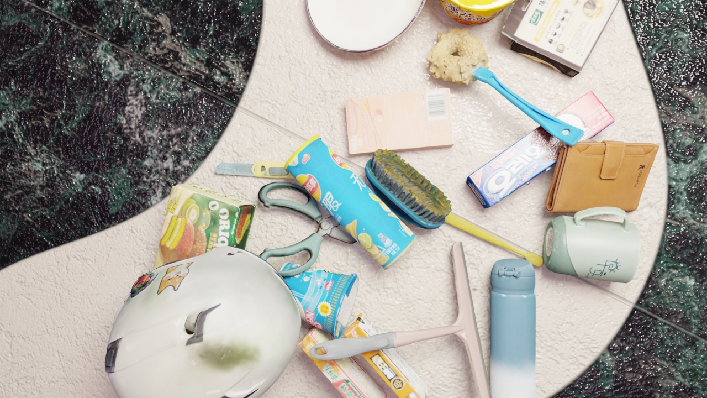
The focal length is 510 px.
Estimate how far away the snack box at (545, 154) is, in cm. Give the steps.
Edge pixels: (474, 195), (603, 105)
Physical size across the line of sight ≈ 22.4 cm
Size in the image = √((603 - 474)² + (195 - 105)²) = 157 px
Depth = focal length · physical size / size in the image = 510 · 22.4 / 157 = 72.8 cm
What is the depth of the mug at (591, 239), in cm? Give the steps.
Edge pixels: (543, 244), (640, 244)
Physical size across the line of sight ≈ 13.3 cm
Size in the image = 640 - 543 = 97 px
Depth = focal length · physical size / size in the image = 510 · 13.3 / 97 = 69.9 cm
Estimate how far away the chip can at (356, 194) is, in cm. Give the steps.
Edge pixels: (298, 147), (403, 254)
Physical size across the line of sight ≈ 21.8 cm
Size in the image = √((403 - 298)² + (254 - 147)²) = 150 px
Depth = focal length · physical size / size in the image = 510 · 21.8 / 150 = 74.1 cm
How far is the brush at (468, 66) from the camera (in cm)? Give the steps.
Edge pixels: (429, 53), (584, 133)
Physical size across the line of sight ≈ 24.0 cm
Size in the image = √((584 - 429)² + (133 - 53)²) = 174 px
Depth = focal length · physical size / size in the image = 510 · 24.0 / 174 = 70.3 cm
